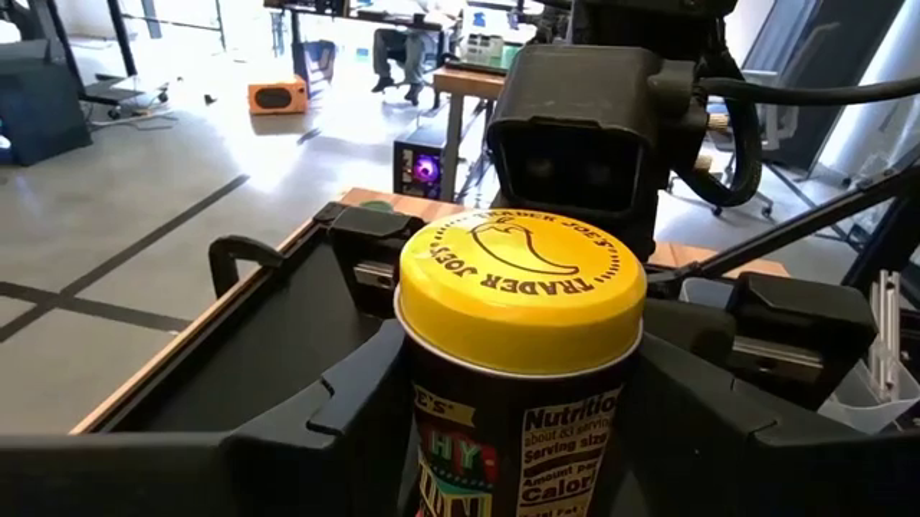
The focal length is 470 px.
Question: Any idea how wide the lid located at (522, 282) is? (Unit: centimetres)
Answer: approx. 4.4 cm

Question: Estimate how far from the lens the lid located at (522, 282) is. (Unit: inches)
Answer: approx. 3.2 in

